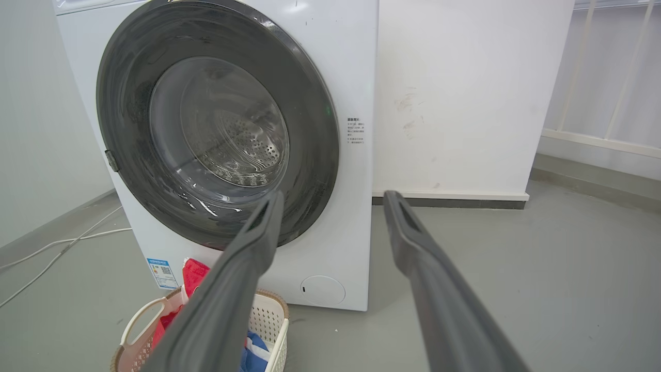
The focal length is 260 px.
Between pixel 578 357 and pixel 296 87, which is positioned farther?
pixel 578 357

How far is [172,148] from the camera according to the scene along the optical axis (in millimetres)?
579

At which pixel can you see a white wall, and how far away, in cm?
[454,93], 93.9 cm

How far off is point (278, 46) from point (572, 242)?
114.5 centimetres

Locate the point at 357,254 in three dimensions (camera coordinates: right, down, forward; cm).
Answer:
(6.6, 15.9, 57.7)

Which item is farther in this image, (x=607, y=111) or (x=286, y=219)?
(x=607, y=111)

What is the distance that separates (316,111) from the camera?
41.3 centimetres

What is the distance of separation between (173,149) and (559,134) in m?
1.695

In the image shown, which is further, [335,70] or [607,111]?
[607,111]

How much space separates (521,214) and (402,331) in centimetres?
79.3

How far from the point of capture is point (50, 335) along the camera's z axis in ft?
2.147

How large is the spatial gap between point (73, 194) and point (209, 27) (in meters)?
1.258

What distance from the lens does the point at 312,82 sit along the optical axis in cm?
39.3

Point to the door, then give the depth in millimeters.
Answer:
[124, 104], 485 millimeters

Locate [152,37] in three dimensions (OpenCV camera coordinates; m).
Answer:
(-0.291, -0.242, 0.417)

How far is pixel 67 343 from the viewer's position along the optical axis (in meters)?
0.630

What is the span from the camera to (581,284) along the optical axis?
0.713m

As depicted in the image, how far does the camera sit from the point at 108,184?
129.0 cm

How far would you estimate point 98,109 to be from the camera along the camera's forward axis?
487 millimetres
